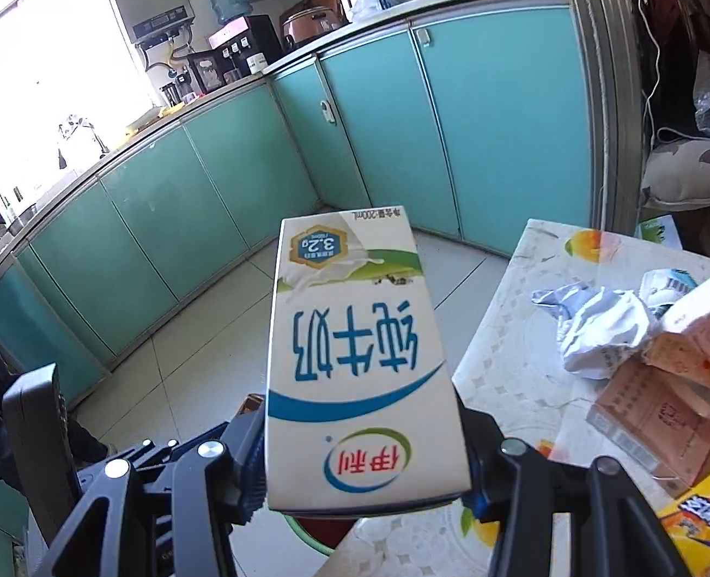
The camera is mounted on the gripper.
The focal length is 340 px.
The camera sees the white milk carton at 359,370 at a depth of 9.0 cm.
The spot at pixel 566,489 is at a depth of 6.0 cm.
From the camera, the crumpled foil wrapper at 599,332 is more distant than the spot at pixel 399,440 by 6.6 cm.
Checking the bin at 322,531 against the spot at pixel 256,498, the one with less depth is the spot at pixel 256,498.
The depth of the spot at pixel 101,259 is 107.0 cm.
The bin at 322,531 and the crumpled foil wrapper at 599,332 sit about 42.5 cm from each other.
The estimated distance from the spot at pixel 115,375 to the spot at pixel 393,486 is 158.5 cm.
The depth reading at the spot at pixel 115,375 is 118.1 cm.
